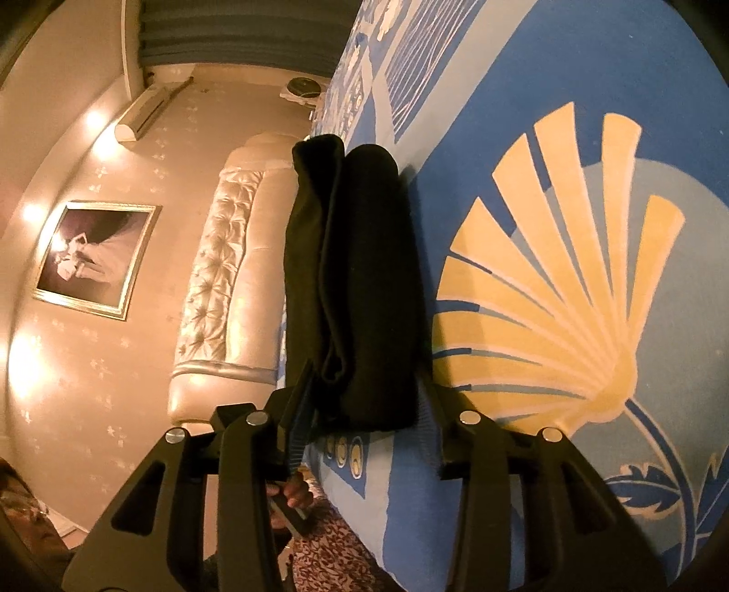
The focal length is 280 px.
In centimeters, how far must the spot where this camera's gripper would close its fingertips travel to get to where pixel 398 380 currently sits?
2.0

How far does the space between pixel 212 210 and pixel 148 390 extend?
1157 mm

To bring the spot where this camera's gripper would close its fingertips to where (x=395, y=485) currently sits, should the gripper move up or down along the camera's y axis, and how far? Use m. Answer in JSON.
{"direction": "down", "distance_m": 0.075}

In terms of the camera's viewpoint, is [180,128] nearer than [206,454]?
No

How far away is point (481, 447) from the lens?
0.213 feet

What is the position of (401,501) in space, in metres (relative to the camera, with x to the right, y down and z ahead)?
(0.021, 0.118, 0.127)

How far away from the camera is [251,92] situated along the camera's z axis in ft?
7.142

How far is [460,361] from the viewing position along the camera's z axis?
0.352ft

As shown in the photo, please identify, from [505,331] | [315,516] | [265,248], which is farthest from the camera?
[265,248]

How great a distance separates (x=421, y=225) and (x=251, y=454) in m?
0.136

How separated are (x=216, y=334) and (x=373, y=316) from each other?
1.266m

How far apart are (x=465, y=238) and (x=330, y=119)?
2.496ft

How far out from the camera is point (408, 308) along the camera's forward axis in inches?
5.02

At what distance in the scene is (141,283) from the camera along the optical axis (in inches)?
54.49

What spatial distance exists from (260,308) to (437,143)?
3.970 ft

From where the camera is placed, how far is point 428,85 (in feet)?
0.486

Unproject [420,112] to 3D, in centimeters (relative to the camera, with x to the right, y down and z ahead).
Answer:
(3.9, -12.5, 15.9)

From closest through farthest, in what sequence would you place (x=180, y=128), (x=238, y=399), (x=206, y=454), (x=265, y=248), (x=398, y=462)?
1. (x=206, y=454)
2. (x=398, y=462)
3. (x=238, y=399)
4. (x=265, y=248)
5. (x=180, y=128)

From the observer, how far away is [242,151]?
1618mm

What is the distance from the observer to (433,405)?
3.58 inches

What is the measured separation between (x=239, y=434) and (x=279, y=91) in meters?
3.190

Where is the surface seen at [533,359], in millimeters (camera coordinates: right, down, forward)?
(52, 20, 73)

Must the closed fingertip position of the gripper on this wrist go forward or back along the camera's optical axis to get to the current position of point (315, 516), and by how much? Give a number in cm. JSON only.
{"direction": "forward", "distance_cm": 17.4}

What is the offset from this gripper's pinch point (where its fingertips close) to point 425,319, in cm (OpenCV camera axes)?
(3.0, -2.4, 0.9)

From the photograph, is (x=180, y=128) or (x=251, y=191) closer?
(x=251, y=191)

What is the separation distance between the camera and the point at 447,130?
128 mm

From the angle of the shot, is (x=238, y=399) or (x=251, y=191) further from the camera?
(x=251, y=191)
